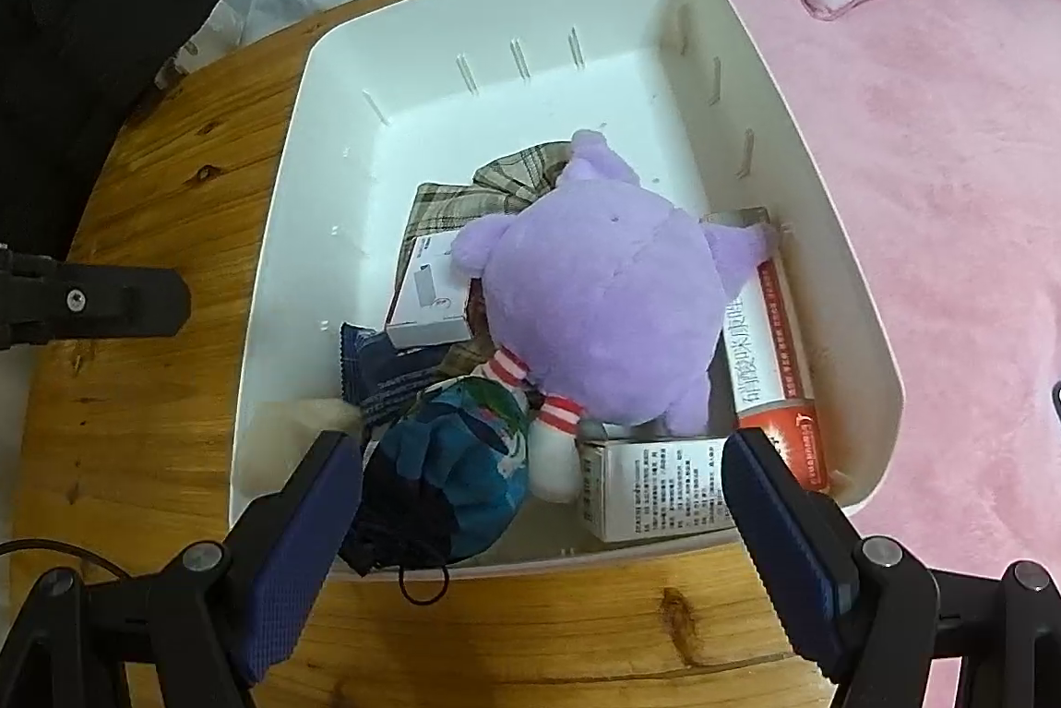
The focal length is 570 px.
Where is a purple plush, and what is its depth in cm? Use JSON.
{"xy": [610, 297], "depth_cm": 18.8}
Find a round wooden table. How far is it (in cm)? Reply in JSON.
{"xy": [536, 641], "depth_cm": 19.7}
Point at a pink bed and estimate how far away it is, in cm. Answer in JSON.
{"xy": [997, 186], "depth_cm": 33.9}
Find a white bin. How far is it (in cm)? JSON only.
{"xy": [852, 282], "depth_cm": 16.8}
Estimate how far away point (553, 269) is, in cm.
19.4
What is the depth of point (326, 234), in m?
0.287
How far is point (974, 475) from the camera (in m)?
0.253
